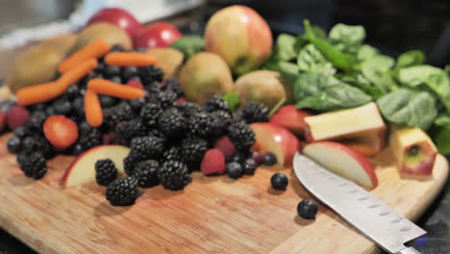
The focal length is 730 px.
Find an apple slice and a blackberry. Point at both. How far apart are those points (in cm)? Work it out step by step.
Apple slice: at (344, 123), depth ≈ 62.2 cm
Blackberry: at (147, 147), depth ≈ 59.1 cm
Offset across the image ≈ 16.7 cm
Depth offset = 62.2 - 59.1 = 3.1 cm
Total distance = √(offset across the image² + depth offset²) = √(16.7² + 3.1²) = 17.0 cm
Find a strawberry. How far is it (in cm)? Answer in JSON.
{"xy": [61, 131], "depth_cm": 63.5}
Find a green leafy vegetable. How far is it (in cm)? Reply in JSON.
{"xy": [335, 98], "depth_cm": 63.1}
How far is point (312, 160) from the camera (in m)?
0.618
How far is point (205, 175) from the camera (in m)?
0.610
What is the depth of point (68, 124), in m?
0.641
